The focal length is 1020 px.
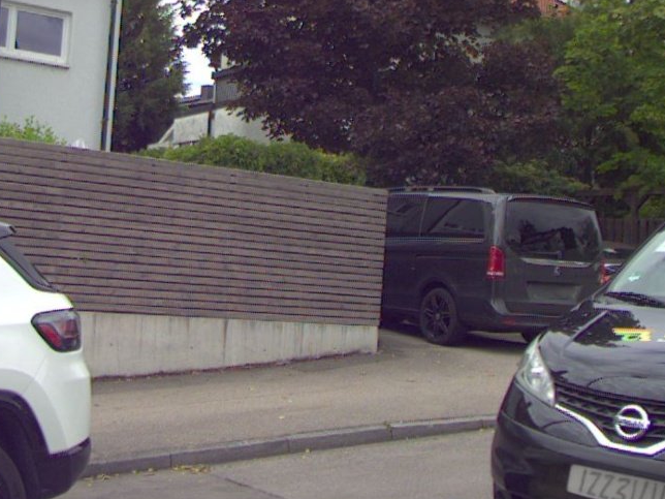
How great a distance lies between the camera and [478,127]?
58.3 ft

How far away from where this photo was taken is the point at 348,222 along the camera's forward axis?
39.0 feet

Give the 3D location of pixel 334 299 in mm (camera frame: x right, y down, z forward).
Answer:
(-14, 549, 11873)

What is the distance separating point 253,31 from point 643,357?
45.7 ft

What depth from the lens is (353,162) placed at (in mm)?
17729

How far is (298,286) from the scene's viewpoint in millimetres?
11450

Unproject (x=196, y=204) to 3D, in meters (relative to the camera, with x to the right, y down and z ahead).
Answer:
(-1.41, -0.45, 10.48)

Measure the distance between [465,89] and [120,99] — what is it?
15.1 m

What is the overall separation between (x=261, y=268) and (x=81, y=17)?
9.08m

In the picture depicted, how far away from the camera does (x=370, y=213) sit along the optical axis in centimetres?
1204

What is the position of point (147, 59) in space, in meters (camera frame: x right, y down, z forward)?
(-5.87, -5.81, 31.68)

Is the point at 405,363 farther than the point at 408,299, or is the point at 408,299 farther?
the point at 408,299

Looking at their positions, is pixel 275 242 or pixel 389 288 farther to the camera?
pixel 389 288

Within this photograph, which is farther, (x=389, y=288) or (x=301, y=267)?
(x=389, y=288)

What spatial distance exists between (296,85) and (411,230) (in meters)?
5.09

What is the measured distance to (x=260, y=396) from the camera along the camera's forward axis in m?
8.73

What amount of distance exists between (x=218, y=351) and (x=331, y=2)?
8.86 m

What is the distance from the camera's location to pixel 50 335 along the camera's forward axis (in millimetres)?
4375

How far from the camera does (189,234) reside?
10.5 m

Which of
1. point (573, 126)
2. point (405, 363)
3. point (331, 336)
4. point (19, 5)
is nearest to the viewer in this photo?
point (405, 363)

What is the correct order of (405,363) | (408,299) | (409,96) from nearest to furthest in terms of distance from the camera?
(405,363) → (408,299) → (409,96)

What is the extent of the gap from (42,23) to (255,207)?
36.4ft

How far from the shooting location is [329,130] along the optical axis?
2061 centimetres
